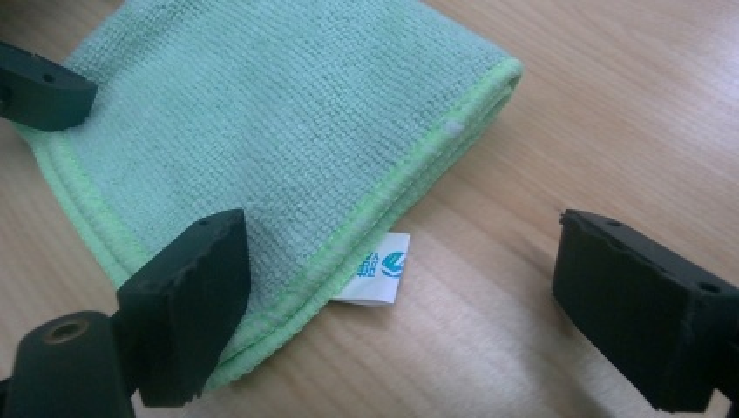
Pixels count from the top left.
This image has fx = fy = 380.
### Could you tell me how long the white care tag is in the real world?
Roughly 2.0 cm.

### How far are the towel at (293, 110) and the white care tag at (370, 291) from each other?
Roughly 5.1 cm.

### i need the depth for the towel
Roughly 10.0 cm.

